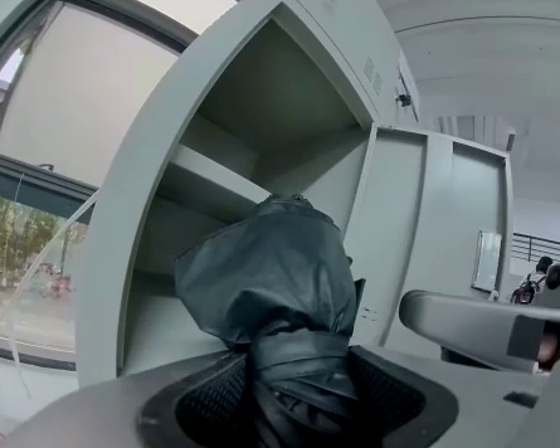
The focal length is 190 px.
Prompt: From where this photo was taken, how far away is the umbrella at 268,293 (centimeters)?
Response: 9.0

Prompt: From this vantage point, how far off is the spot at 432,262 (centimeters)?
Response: 21.6

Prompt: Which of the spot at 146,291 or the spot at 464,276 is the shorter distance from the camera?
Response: spot at 464,276

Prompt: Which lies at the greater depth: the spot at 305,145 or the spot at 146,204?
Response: spot at 305,145

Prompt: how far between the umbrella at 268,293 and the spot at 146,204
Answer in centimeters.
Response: 10.1

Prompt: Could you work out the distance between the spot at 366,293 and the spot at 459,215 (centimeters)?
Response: 19.3

